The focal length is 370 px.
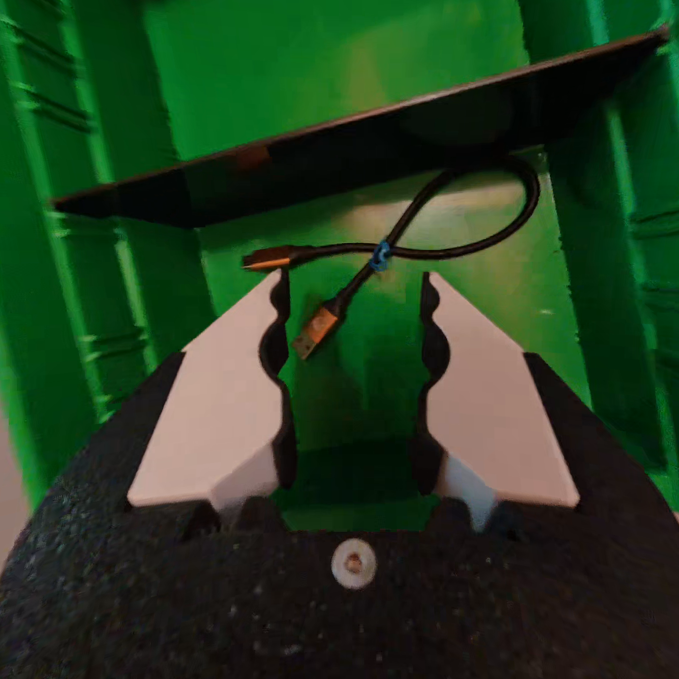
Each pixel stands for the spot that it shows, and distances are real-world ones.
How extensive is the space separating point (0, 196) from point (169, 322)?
0.074m

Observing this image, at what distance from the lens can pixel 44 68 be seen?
13.9cm

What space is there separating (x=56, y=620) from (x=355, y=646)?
0.039 metres

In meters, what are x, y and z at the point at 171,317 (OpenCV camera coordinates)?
(-0.080, -0.012, 0.180)

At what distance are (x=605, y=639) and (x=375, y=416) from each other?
0.155 metres

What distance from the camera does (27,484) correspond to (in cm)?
12.5

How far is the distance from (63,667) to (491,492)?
0.061m

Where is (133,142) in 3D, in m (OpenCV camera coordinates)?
(-0.097, -0.095, 0.172)

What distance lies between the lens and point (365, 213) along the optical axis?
7.15 inches

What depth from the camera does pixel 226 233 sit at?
201 millimetres

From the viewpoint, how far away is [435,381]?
0.278ft

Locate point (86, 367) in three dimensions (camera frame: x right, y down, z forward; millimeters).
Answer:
(-94, 10, 143)

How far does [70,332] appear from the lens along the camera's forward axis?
0.456ft

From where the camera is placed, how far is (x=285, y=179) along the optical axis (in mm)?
150

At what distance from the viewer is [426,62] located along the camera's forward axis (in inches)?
6.43

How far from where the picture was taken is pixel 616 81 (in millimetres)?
104

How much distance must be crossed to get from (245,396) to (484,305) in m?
0.135

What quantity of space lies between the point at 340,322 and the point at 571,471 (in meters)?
0.137
